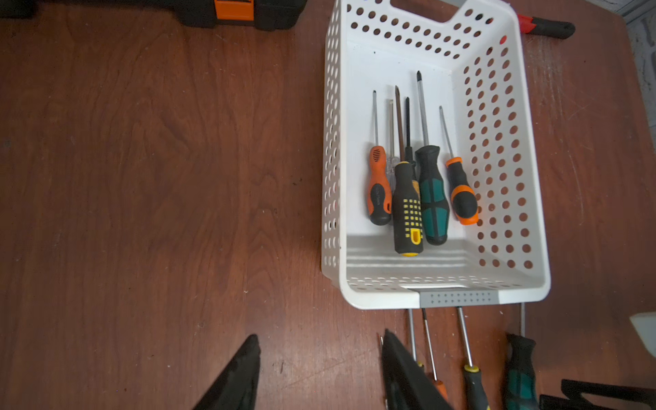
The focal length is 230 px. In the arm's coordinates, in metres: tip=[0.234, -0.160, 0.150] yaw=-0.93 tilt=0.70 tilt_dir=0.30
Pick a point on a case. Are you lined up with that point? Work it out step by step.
Case: pixel (277, 15)
Where the gripper would land if lowered vertically: (282, 294)
Gap right in the picture ≈ -0.016 m
Gap up in the picture ≈ 0.266 m
Picture right, in the arm's axes = (cos(yaw), sin(yaw)) = (cos(-0.93), sin(-0.93)) = (0.598, -0.802)
Picture up, in the arm's axes = (-sin(yaw), cos(yaw)) = (0.802, 0.598)
Move = gap right × picture right + gap up × picture up = -0.016 × (0.598, -0.802) + 0.266 × (0.802, 0.598) = (0.204, 0.172) m
Goal = tip + move = (0.234, -0.160) + (0.204, 0.172) = (0.438, 0.012) m
Length of the move = √(0.204² + 0.172²) = 0.267 m
Lined up (within 0.02 m)? 0.267 ≥ 0.02, so no
